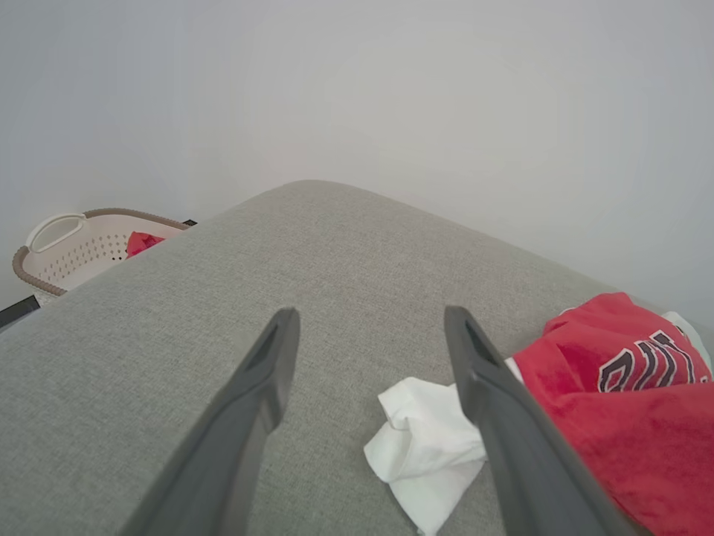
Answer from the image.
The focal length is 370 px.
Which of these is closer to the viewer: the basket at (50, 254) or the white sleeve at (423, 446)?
the white sleeve
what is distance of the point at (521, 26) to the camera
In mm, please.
approx. 478 millimeters
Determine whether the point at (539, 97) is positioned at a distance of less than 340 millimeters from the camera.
no
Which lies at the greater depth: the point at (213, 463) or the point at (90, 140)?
the point at (90, 140)
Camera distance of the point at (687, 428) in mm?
approx. 172 millimeters
